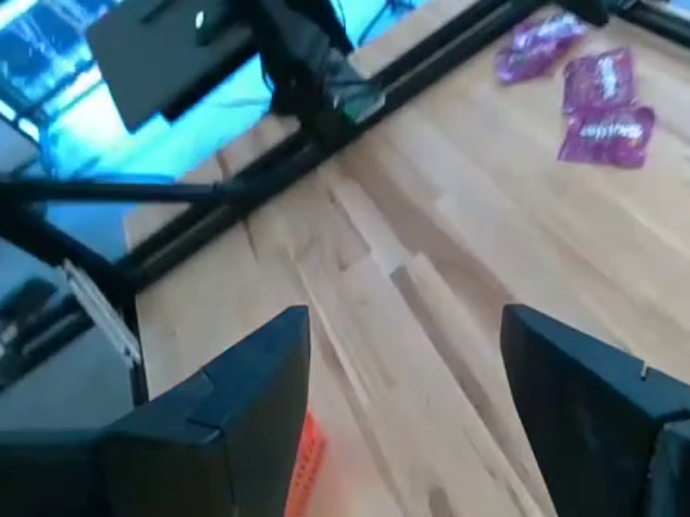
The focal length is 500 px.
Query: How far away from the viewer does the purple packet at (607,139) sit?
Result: ~0.515 m
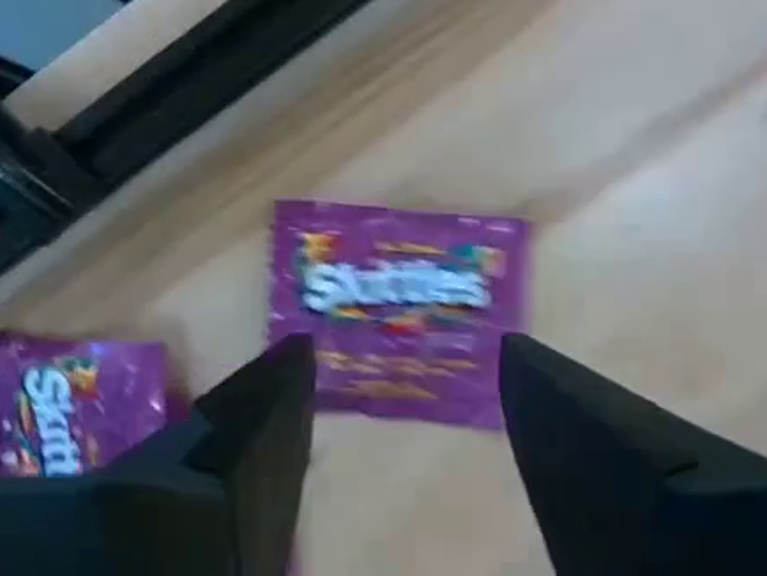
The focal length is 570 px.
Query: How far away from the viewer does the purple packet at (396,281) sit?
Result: ~0.191 m
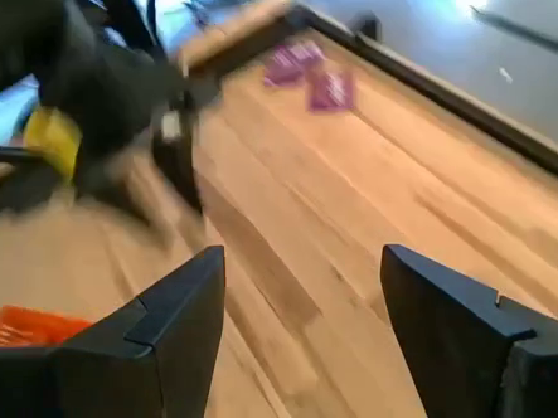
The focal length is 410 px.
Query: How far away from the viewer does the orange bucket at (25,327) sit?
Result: ~0.474 m
